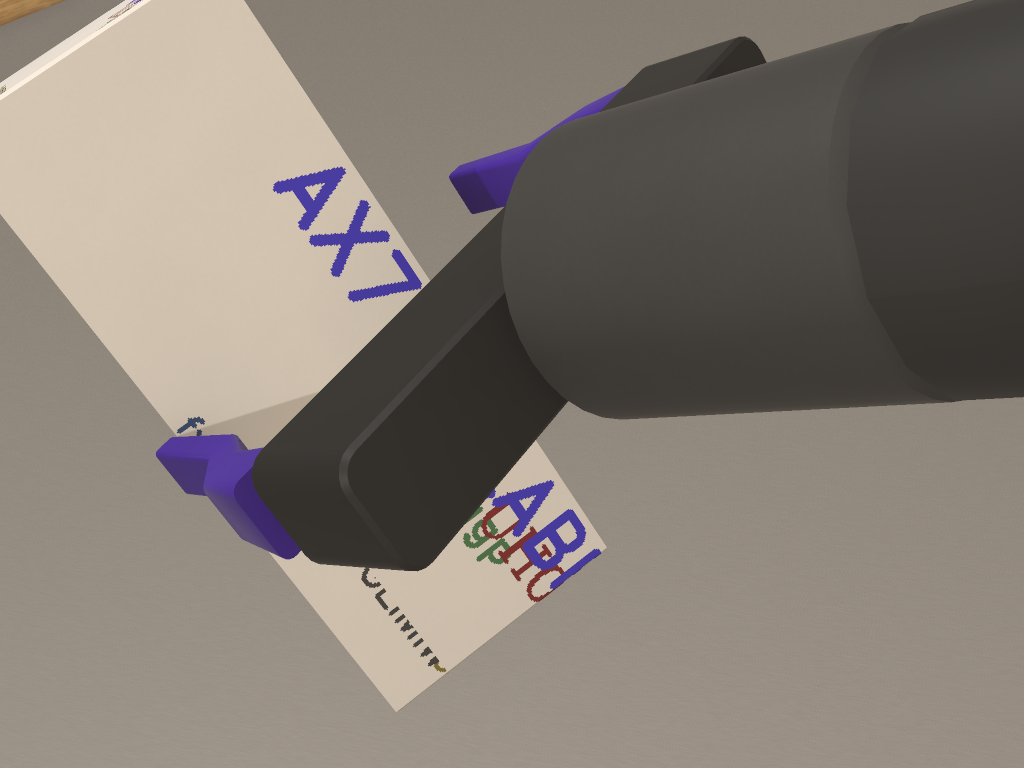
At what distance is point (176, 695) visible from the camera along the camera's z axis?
1.444 metres

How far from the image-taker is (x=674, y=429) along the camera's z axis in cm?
177.9

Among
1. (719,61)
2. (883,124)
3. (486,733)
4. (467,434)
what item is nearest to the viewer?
(883,124)

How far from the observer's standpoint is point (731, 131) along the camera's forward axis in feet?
0.671

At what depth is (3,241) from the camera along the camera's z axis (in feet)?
7.153

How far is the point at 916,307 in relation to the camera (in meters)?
0.183

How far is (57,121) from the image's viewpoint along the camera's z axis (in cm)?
27.7

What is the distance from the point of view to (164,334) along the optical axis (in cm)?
29.4

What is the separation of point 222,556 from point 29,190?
54.05 inches

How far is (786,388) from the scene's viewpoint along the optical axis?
0.212 metres

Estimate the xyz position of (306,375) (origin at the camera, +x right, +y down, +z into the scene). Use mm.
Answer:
(-46, -2, 307)

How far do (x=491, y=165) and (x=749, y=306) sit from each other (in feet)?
0.501

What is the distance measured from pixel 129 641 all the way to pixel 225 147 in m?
1.311

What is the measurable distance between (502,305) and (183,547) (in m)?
1.446

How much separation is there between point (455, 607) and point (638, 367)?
0.412 feet

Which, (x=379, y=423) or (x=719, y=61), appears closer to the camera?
(x=379, y=423)

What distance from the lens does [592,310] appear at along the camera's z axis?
0.740 ft

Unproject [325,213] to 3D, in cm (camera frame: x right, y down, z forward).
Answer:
(-4.1, -3.7, 30.0)

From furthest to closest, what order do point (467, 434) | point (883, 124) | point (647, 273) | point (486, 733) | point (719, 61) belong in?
point (486, 733)
point (719, 61)
point (467, 434)
point (647, 273)
point (883, 124)

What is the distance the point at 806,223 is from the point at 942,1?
9.649ft

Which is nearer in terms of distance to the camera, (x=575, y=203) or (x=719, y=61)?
(x=575, y=203)

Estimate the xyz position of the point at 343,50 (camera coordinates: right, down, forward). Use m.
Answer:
(-0.338, -0.670, 2.742)

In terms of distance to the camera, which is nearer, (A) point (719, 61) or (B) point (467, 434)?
(B) point (467, 434)
